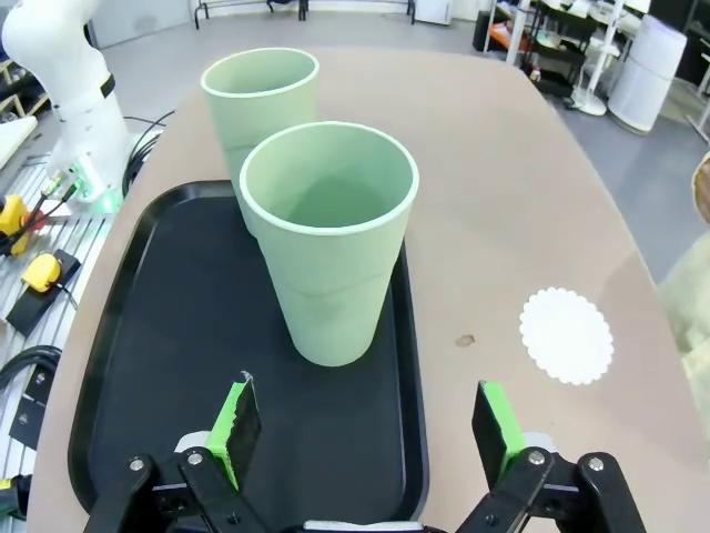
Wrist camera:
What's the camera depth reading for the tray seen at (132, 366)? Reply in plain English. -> Close to 28.8 cm.
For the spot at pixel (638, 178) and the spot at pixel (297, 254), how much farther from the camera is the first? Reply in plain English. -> Just about 174.1 cm.
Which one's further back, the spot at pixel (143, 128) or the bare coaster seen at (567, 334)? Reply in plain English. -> My answer is the spot at pixel (143, 128).
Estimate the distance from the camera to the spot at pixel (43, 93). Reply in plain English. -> Estimated at 214.9 cm.
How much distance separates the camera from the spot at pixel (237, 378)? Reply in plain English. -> 29.0 cm from the camera.
